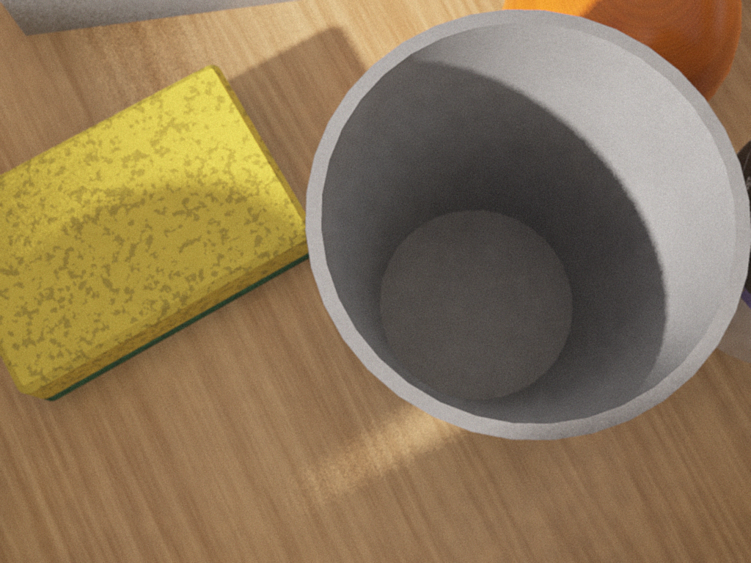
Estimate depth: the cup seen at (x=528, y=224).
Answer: roughly 0.293 m
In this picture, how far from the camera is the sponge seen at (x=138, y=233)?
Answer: roughly 0.271 m
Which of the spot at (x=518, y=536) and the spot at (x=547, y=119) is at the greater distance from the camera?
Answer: the spot at (x=518, y=536)
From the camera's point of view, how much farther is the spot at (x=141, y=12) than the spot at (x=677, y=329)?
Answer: roughly 0.095 m
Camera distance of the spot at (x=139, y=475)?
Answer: roughly 0.282 m
